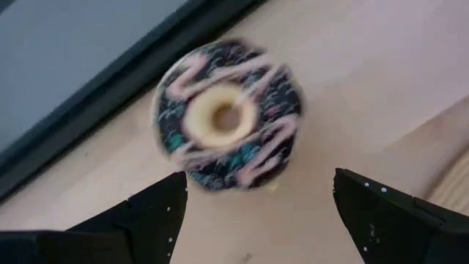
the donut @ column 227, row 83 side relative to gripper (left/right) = Left
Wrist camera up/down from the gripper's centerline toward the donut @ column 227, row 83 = Up
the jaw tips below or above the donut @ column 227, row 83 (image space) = Below
